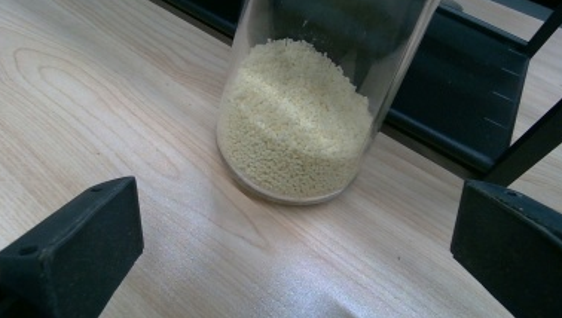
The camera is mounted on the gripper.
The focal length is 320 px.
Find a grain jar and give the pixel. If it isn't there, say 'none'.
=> <295, 127>
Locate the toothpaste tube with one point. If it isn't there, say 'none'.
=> none
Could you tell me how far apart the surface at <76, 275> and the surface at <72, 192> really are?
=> about 12.4 centimeters
